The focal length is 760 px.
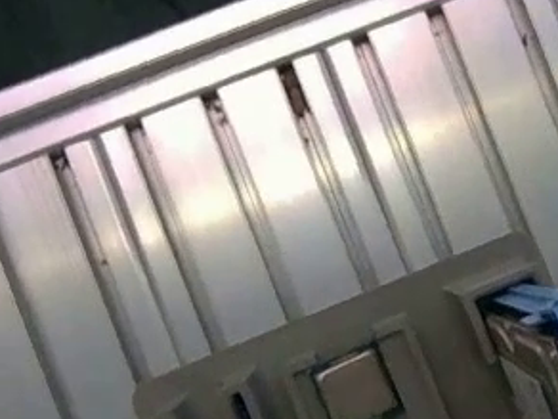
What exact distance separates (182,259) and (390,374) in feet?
0.385

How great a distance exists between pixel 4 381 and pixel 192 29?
0.195 m

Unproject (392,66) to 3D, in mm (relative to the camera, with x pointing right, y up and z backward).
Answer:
(57, 72, -377)

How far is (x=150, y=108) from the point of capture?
1.277 ft

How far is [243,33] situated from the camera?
39.0cm

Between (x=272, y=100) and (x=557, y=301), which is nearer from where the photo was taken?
(x=557, y=301)

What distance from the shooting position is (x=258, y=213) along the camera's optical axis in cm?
38.3

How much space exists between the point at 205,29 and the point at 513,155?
16.6 cm

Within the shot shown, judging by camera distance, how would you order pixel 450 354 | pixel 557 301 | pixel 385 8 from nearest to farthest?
1. pixel 557 301
2. pixel 450 354
3. pixel 385 8

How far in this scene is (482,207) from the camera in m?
0.367

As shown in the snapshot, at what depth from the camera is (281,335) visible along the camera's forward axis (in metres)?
0.367

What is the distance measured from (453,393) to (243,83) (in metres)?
0.184

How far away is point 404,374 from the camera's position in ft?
1.151

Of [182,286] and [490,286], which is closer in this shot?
[490,286]

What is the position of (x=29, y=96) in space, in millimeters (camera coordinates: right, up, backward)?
(-121, 55, -395)

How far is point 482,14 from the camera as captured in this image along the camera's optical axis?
375 millimetres

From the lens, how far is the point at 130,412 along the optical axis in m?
0.380

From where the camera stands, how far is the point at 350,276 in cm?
37.2

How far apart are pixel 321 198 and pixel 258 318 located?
0.219 ft

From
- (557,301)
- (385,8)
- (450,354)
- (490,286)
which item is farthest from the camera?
(385,8)

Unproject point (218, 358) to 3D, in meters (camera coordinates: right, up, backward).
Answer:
(-0.028, -0.072, -0.370)

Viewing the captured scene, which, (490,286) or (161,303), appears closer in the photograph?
(490,286)

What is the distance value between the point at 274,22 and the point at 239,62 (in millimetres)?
28
